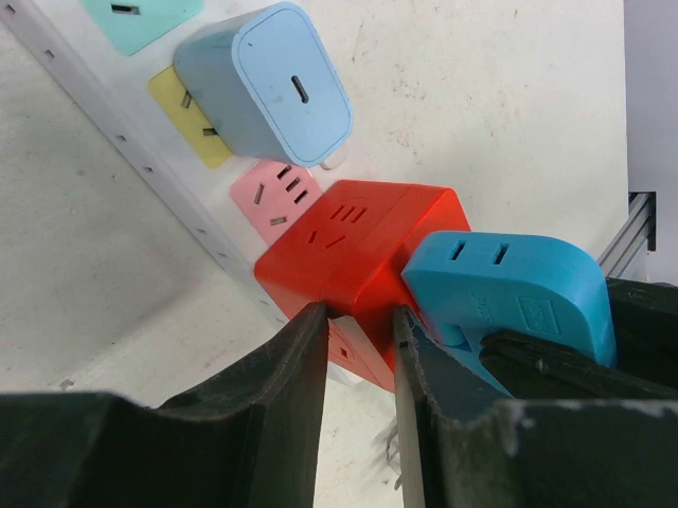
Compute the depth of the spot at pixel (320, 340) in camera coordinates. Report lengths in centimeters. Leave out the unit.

12.1

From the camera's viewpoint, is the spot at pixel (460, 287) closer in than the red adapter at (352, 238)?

yes

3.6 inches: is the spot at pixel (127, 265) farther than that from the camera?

yes

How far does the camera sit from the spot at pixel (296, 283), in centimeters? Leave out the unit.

15.9

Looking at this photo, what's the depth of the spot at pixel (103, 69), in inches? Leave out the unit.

5.4

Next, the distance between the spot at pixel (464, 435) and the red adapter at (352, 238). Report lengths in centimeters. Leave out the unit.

12.1

